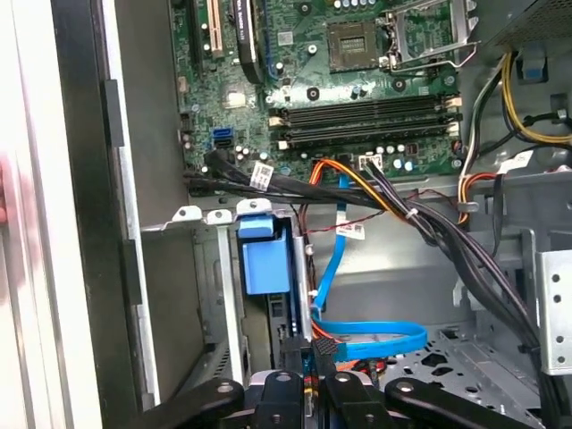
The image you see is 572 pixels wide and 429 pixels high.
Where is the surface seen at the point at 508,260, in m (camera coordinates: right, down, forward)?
(0.199, 0.037, 0.311)

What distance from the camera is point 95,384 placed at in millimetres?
167

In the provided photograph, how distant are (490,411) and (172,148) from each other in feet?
0.867

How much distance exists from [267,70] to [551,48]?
0.237 meters

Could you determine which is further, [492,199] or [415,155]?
[415,155]

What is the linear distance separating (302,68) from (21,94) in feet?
0.899

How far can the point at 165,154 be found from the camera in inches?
10.54

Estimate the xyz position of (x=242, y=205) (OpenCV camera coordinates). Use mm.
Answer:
(-20, -7, 176)

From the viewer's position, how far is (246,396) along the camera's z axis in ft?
0.354

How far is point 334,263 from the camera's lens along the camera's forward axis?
0.264m

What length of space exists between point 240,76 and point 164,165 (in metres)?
0.113

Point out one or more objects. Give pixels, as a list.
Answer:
- blue flat cable (359, 328)

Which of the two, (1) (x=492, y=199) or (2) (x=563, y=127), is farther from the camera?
(2) (x=563, y=127)

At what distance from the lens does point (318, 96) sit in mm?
309

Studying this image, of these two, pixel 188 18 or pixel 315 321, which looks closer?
pixel 315 321

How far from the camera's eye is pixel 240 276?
18.1 cm

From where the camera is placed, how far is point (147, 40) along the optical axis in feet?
0.831

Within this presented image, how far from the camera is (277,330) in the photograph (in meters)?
0.183
